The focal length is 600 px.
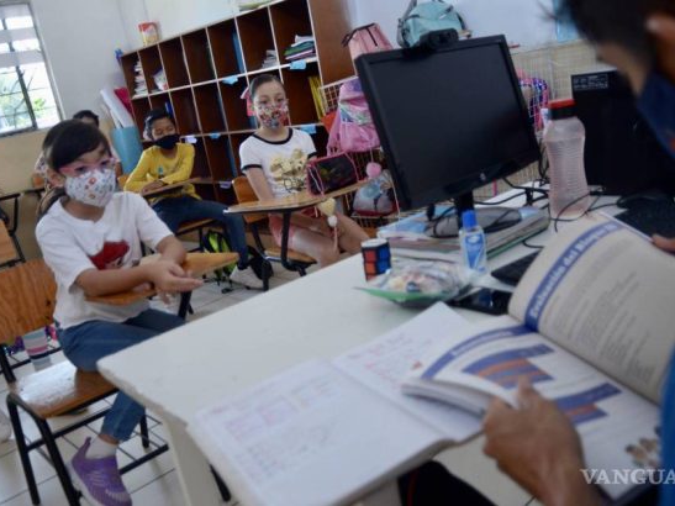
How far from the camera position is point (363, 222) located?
3.68 m

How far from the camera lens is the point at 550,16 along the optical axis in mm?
613

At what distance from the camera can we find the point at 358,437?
2.22ft

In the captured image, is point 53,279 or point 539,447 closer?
point 539,447

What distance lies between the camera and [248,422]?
74 centimetres

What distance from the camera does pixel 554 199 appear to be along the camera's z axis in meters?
1.56

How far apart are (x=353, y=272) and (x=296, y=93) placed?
301cm

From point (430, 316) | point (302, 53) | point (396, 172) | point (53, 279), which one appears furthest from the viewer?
point (302, 53)

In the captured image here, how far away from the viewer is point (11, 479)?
87.0 inches

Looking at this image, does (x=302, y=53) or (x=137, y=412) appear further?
(x=302, y=53)

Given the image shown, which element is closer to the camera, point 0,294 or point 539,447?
point 539,447

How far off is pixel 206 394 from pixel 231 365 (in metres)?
0.09

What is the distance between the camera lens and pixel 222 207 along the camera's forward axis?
4.11m

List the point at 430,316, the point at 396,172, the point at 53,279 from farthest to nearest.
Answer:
the point at 53,279 > the point at 396,172 > the point at 430,316

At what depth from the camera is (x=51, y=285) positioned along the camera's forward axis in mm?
2026

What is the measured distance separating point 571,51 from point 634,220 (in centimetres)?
131

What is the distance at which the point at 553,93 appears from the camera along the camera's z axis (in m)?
2.48

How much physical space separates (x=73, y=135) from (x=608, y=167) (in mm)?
1630

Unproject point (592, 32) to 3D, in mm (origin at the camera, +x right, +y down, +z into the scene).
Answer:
(216, -186, 512)

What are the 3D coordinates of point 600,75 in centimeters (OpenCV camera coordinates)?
(71, -48, 163)

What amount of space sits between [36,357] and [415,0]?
248cm

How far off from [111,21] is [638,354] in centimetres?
631

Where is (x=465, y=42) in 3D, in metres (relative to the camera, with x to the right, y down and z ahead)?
(0.30, -0.49, 1.42)
